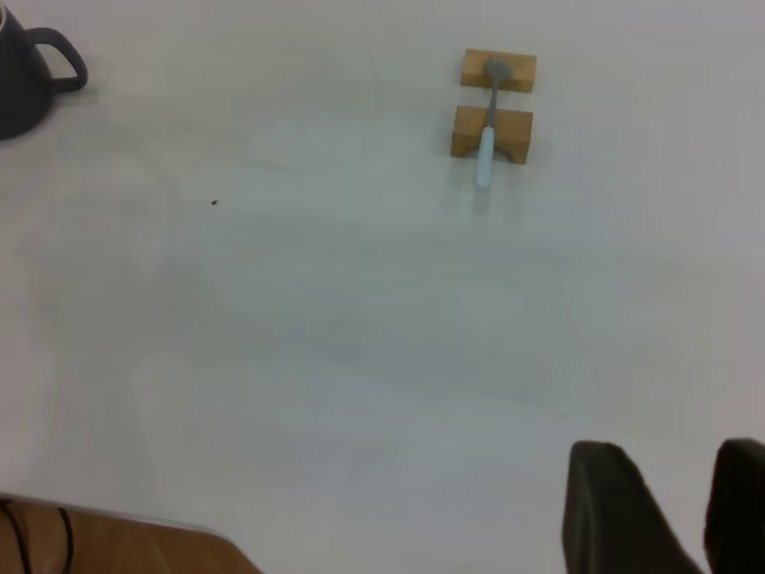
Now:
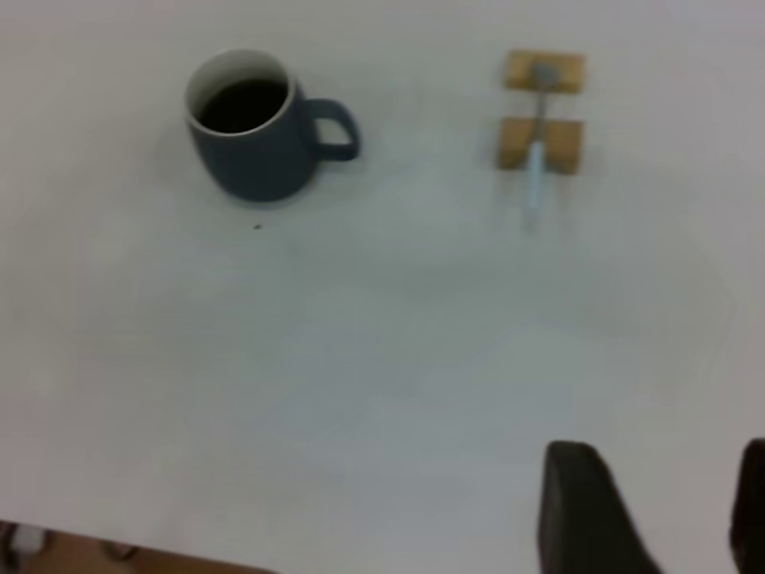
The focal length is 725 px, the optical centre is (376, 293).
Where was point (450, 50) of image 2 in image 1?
[409, 47]
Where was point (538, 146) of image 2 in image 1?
[488, 132]
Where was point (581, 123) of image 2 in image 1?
[530, 114]
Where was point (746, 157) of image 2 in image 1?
[683, 155]
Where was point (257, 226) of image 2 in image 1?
[213, 196]
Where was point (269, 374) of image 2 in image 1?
[217, 336]
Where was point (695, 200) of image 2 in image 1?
[635, 191]
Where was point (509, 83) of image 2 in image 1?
[465, 78]
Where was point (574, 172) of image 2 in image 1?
[523, 162]
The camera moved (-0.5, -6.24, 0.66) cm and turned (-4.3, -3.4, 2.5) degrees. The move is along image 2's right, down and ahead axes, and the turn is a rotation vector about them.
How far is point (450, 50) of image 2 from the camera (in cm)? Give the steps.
In image 1: (409, 47)
Lens distortion: small
Without the rotation = (409, 47) rotated by (4.3, 3.4, -2.5) degrees = (442, -19)
Shift in y = -19 − 50 = -69 px
Pixels from centre = -19 − 293 = -312 px
Depth = (focal length × move down − pixels from centre × move ahead) ÷ shift = (725 × (-6.24) − (-312) × 0.66) ÷ (-69) = (-4524 − (-205.92)) ÷ (-69) = -4318.08 ÷ (-69) = 62.6 cm
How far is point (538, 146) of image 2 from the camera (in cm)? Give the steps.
In image 1: (488, 132)
Lens distortion: small
Without the rotation = (488, 132) rotated by (4.3, 3.4, -2.5) degrees = (527, 66)
Shift in y = 66 − 146 = -80 px
Pixels from centre = 66 − 293 = -227 px
Depth = (focal length × move down − pixels from centre × move ahead) ÷ shift = (725 × (-6.24) − (-227) × 0.66) ÷ (-80) = (-4524 − (-149.82)) ÷ (-80) = -4374.18 ÷ (-80) = 54.7 cm
